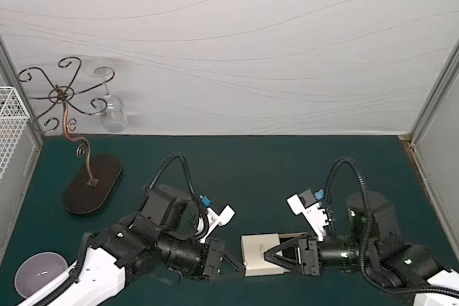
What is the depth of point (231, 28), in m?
1.001
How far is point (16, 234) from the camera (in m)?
1.036
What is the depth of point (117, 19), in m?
0.964
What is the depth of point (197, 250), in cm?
66.1
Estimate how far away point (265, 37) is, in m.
1.015
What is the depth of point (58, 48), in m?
1.016
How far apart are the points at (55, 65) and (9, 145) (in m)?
0.274
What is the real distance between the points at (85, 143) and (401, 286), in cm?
79.0
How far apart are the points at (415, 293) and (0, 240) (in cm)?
98.1
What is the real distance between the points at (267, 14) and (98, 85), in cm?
44.1
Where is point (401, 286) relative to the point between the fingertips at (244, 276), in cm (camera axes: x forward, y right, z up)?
-15.3, 21.1, 2.4
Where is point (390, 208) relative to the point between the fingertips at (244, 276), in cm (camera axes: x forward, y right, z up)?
-12.3, 20.8, 13.3
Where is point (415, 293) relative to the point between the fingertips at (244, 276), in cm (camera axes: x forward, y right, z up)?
-16.6, 22.4, 1.8
